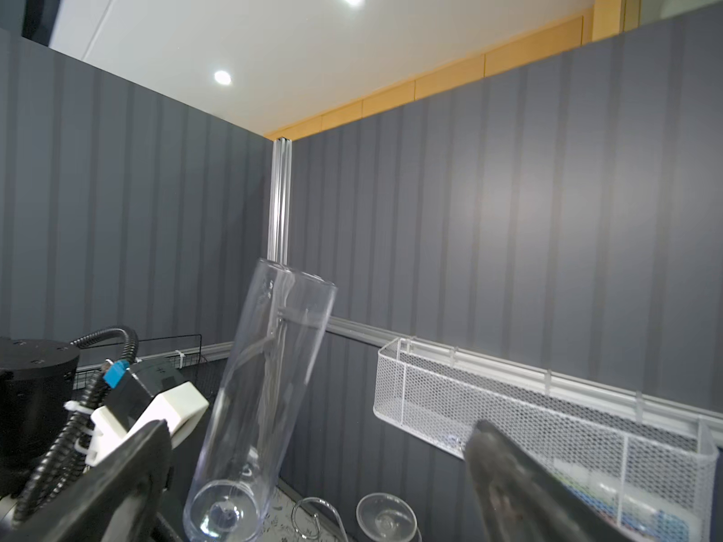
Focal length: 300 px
From the lens, the point at (485,127) is about 58.1 cm away.
Of the point at (34,362) and the point at (483,251), the one in front from the camera's view is the point at (34,362).
Seen from the camera, the point at (619,116) lies at a depth of 48.1 cm.
